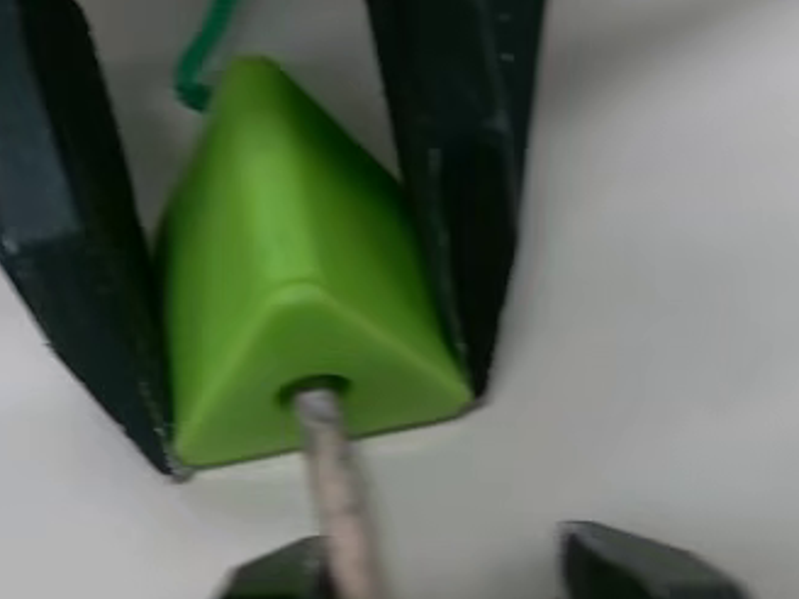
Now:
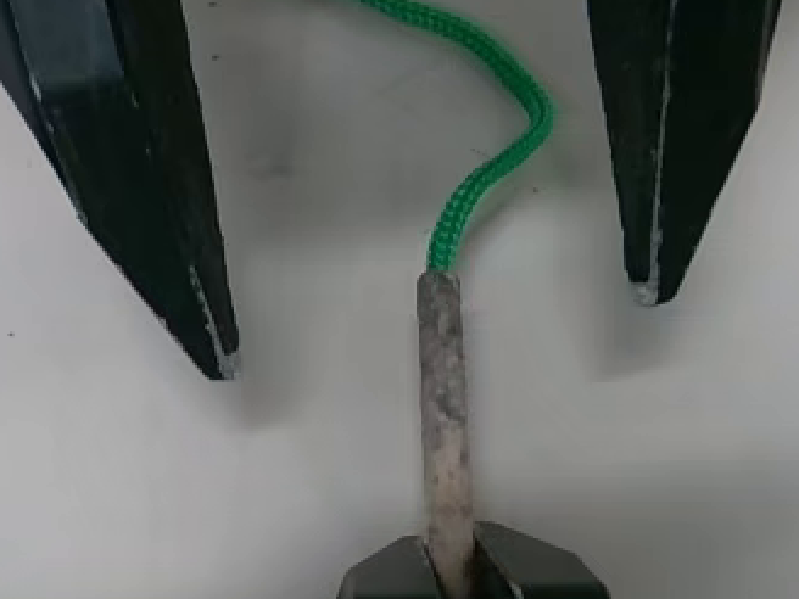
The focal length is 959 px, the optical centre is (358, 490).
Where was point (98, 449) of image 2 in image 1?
hidden
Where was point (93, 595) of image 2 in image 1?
hidden
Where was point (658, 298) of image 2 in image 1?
moved
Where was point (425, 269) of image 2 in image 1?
moved
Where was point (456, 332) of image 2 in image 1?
moved
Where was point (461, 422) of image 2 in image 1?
moved
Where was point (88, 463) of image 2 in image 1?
hidden
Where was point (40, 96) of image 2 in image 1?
on the gripper
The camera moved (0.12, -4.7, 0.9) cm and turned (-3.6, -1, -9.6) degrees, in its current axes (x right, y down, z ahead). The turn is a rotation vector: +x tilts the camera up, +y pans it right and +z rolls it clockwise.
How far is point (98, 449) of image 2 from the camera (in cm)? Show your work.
Same point in image 1: hidden, so can't triangulate
Estimated depth ≈ 10.5 cm
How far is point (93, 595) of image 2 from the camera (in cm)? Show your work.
Same point in image 1: hidden, so can't triangulate
Estimated depth ≈ 10.2 cm
